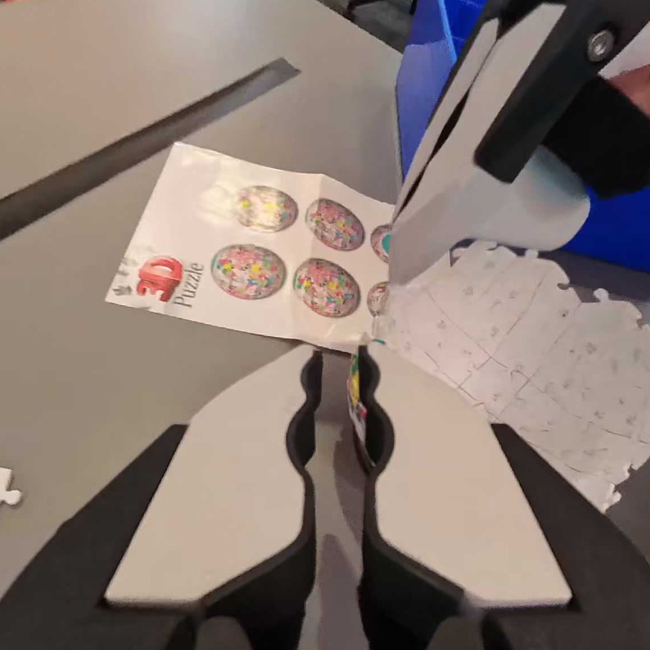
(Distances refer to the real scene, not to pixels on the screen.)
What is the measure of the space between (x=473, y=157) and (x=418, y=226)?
0.030 meters

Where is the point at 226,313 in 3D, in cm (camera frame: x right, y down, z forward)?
(-5.7, -0.4, 26.9)

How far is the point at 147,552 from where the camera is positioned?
6.6 centimetres

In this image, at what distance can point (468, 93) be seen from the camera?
0.535 ft

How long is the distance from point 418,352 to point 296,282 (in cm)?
10.2

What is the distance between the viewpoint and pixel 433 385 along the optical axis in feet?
0.344

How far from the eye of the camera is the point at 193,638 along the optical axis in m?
0.057

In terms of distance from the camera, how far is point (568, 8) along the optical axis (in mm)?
119

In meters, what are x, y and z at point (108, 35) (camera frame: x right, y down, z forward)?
(-0.169, -0.222, 0.400)

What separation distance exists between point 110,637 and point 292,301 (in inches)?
9.24

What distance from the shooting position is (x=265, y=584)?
2.48 inches

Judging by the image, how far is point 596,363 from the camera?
7.71 inches

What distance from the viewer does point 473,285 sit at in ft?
0.731

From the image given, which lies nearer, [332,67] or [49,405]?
[49,405]

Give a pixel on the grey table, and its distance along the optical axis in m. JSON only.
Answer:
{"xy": [38, 86], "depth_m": 0.342}

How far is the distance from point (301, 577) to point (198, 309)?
21.6cm
